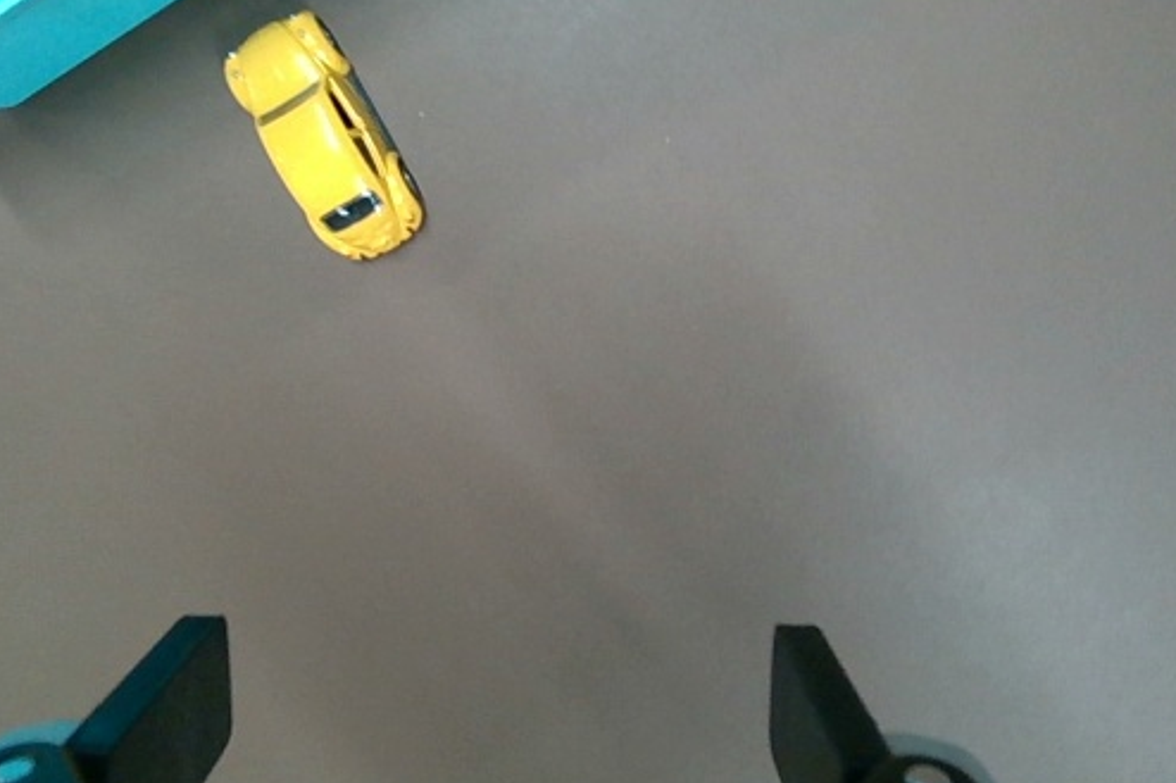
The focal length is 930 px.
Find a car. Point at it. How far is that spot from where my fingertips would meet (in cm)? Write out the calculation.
Where the fingertips would meet: pixel (502, 675), depth ≈ 16.4 cm
Car: pixel (324, 160), depth ≈ 37.3 cm
Ahead = object depth - fingertip depth = 37.3 - 16.4 = 20.9 cm
Right of the fingertips ≈ -8.5 cm
Down from the fingertips ≈ -13.0 cm
Total distance = √(ahead² + right² + down²) = √(20.9² + (-8.5)² + (-13.0)²) = 26.0 cm
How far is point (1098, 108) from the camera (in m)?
0.377
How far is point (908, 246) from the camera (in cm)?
39.4
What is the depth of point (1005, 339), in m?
0.399
